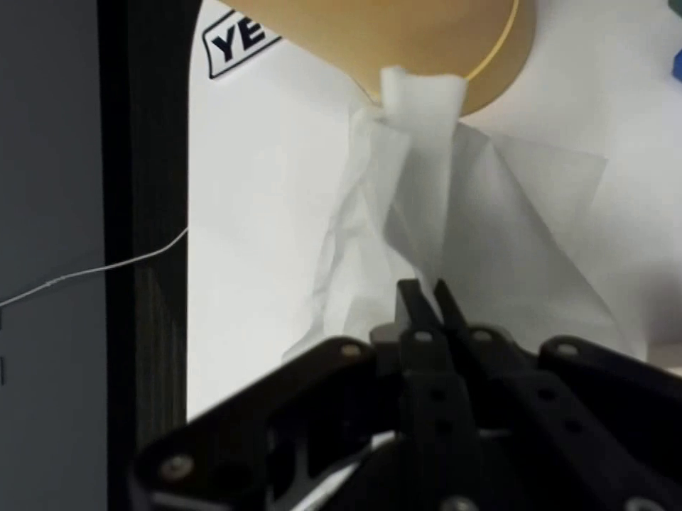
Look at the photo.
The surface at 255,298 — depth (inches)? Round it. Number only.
14
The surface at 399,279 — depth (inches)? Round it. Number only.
7
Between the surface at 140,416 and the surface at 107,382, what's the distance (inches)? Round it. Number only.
6
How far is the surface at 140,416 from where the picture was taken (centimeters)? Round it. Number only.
149
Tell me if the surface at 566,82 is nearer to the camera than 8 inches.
no
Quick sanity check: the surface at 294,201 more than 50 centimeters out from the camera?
no
